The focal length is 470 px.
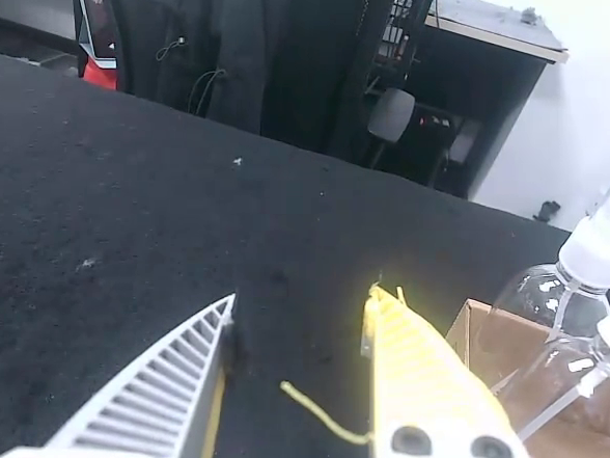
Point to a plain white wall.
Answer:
(593, 106)

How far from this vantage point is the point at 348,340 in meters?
0.314

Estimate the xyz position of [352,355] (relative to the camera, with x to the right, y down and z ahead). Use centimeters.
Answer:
(3.0, 8.2, 30.2)

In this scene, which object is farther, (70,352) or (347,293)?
(347,293)

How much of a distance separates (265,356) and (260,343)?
0.011 metres

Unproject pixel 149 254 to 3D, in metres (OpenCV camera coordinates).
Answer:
(-0.114, 0.019, 0.343)

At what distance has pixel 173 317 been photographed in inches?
11.57

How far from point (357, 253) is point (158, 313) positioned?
0.599 ft

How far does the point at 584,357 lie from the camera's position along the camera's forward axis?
193mm

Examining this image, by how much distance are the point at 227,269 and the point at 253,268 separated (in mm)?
21

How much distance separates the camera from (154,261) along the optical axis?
337mm

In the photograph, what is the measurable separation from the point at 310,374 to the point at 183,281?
0.111 meters

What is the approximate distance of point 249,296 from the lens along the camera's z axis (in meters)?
0.329

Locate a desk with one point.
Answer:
(496,28)

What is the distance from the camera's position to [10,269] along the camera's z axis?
11.80 inches

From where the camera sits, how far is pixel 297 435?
0.815 ft

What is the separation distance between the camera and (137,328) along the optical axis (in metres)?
0.280

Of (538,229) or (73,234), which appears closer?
(73,234)
